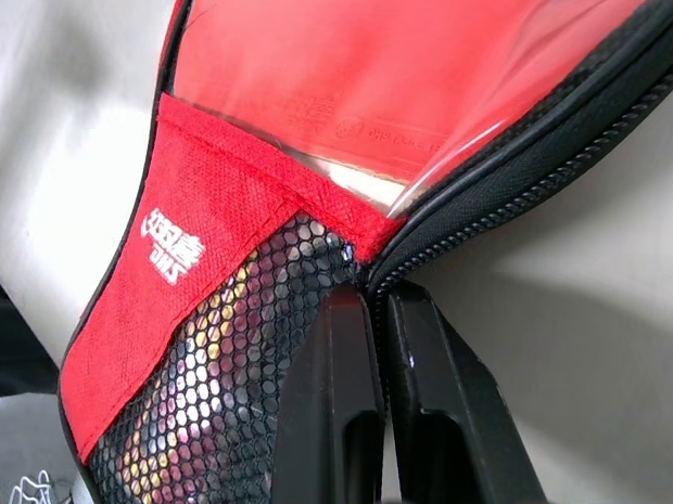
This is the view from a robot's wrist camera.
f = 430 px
In this image, the depth of pixel (657, 358) is roughly 8 centimetres.
From the camera's viewpoint, the farther of pixel (461, 227) and pixel (351, 65) is pixel (351, 65).
From the lens, pixel (655, 278) is about 8 centimetres away.
Pixel (187, 441) has a depth from the camera of 11 centimetres.
